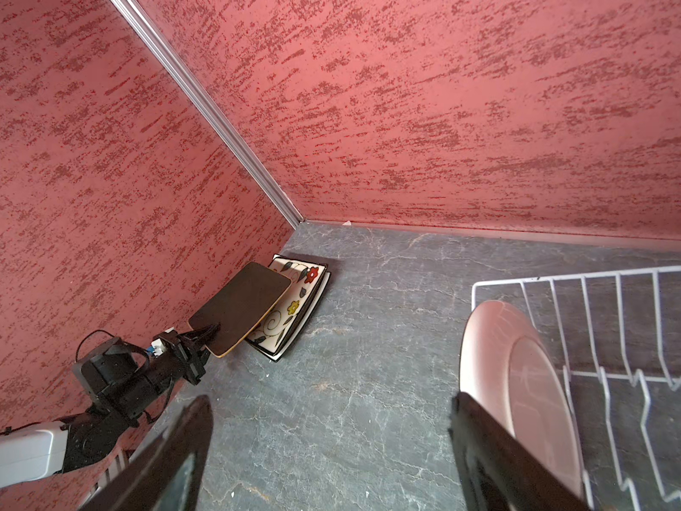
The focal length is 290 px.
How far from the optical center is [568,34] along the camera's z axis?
290 millimetres

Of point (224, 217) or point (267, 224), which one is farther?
point (267, 224)

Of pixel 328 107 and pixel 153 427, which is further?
pixel 153 427

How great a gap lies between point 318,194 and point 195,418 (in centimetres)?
72.6

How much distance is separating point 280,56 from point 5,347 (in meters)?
0.727

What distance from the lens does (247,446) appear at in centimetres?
51.3

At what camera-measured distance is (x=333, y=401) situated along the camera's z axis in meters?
0.483

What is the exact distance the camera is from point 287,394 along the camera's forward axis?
538 millimetres

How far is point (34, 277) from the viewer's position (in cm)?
53.9

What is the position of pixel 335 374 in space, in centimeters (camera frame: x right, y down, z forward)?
(-1.0, 19.6, 51.2)

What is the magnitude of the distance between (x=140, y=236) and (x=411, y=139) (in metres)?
0.633

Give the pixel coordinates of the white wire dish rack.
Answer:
(631, 310)

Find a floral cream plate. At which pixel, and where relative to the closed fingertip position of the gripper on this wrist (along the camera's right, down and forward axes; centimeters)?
(301, 288), offset (-8.6, 2.1, 55.6)

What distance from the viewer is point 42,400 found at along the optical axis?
56.8 centimetres

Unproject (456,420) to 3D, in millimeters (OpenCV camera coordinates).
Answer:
(35, 47, 89)

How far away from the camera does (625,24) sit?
26.7cm

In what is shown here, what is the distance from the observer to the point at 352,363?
50.8 cm

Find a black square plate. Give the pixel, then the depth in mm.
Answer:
(240, 310), 621 mm

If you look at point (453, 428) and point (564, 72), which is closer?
point (453, 428)

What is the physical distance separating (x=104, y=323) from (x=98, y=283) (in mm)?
87
